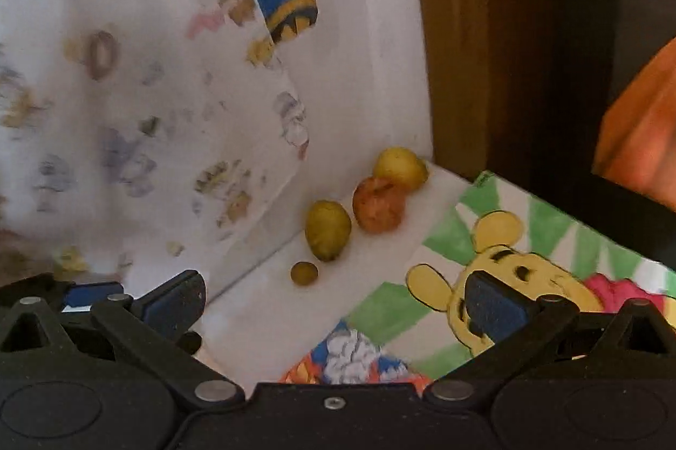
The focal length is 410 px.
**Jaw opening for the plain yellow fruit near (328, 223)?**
In reality, the plain yellow fruit near (328, 223) is 51 millimeters wide.

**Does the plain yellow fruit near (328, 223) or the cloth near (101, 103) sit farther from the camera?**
In this photo, of the plain yellow fruit near (328, 223) and the cloth near (101, 103), the more distant one is the plain yellow fruit.

